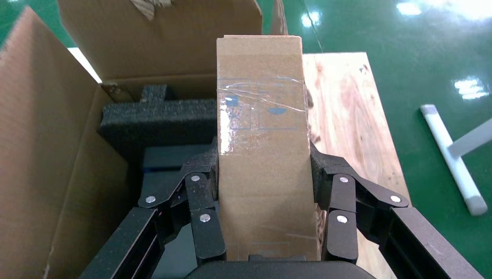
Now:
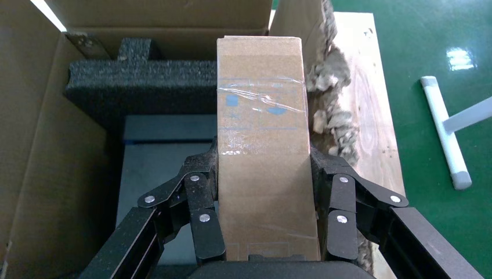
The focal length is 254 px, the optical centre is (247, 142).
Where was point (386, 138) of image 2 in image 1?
[390, 165]
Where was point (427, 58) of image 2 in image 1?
[425, 89]
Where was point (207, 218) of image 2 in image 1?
on the gripper
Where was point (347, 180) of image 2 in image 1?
on the gripper
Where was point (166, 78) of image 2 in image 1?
[178, 114]
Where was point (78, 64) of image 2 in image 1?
[109, 107]
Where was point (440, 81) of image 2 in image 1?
[439, 109]
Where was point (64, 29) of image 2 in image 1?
[100, 81]
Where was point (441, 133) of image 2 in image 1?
[448, 159]
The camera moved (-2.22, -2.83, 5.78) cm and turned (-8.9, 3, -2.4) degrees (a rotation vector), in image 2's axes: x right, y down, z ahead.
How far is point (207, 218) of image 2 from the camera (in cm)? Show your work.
Same point in image 1: it moves with the camera, so can't triangulate
Depth ≈ 9.2 cm
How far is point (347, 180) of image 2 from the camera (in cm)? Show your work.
Same point in image 1: it moves with the camera, so can't triangulate
Depth ≈ 11.5 cm
